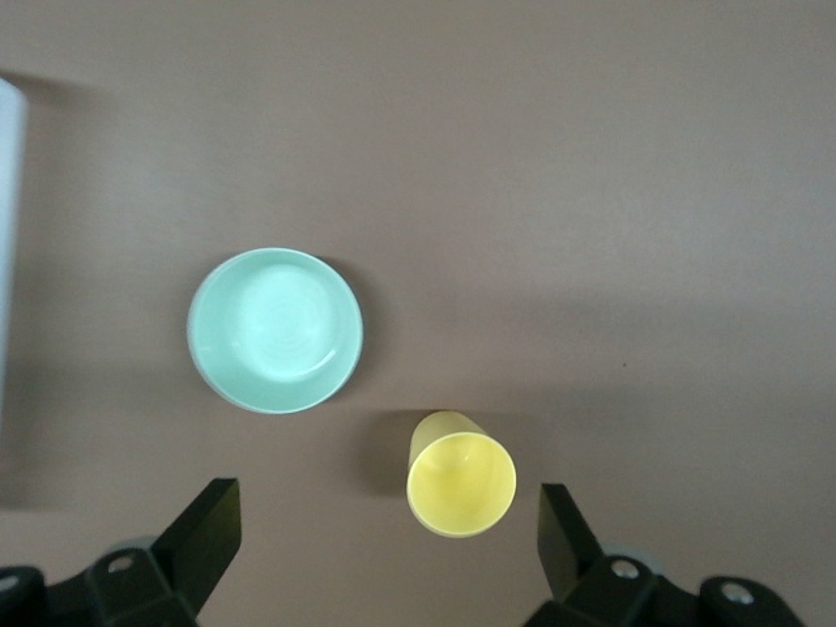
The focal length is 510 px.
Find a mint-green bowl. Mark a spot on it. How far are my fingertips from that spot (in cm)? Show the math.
Where the fingertips would meet: at (390, 510), depth ≈ 16.4 cm
Mint-green bowl: at (274, 329), depth ≈ 40.1 cm
Forward = object depth − fingertip depth = 40.1 − 16.4 = 23.7 cm
Right of the fingertips ≈ -10.6 cm
Down from the fingertips ≈ -5.4 cm
Distance = √(forward² + right² + down²) = √(23.7² + (-10.6)² + (-5.4)²) = 26.5 cm
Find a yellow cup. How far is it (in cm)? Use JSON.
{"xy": [460, 477], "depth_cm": 41.7}
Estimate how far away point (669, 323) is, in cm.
43.6
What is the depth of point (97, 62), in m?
0.364
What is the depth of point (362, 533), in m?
0.430
